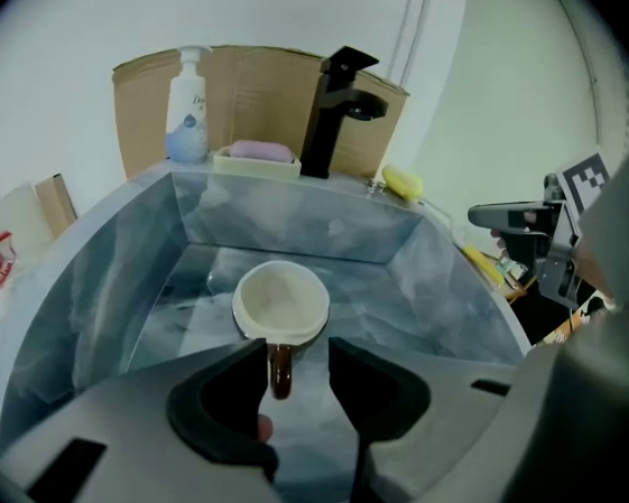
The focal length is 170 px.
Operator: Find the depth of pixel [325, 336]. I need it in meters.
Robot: 0.200 meters
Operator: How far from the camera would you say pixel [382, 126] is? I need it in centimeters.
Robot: 28.7 centimeters
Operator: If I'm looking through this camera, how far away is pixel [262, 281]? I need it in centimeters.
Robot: 18.2 centimeters
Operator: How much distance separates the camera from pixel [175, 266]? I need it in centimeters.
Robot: 21.3 centimeters
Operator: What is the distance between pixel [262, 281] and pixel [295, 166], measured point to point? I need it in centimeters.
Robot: 15.8 centimeters
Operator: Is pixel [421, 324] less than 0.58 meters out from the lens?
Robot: yes
